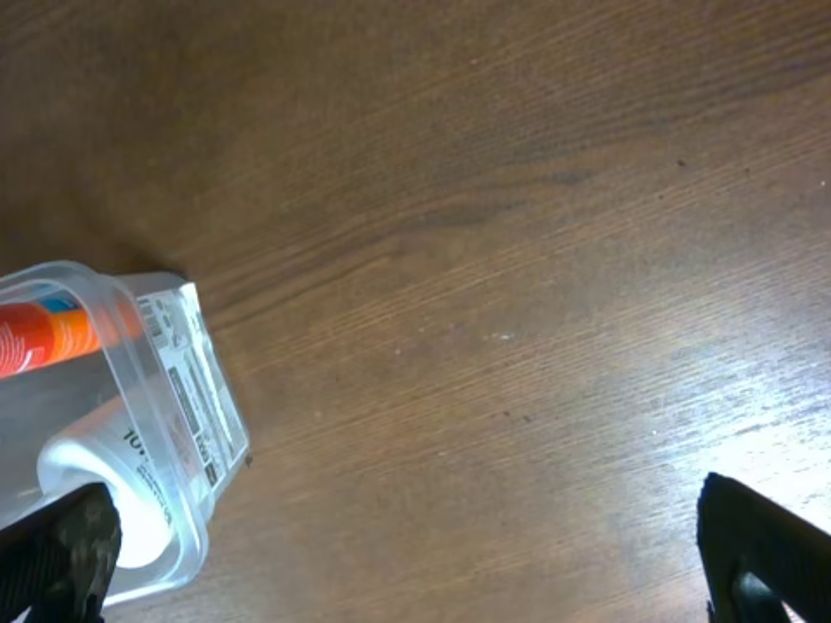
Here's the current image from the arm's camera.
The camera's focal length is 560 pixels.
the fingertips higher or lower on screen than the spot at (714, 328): lower
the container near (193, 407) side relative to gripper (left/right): left
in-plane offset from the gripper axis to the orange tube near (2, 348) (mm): 140 left, then 26 down
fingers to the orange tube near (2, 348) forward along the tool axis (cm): 11
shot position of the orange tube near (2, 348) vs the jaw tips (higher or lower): higher
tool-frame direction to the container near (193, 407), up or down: down
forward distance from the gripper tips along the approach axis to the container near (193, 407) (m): 0.14
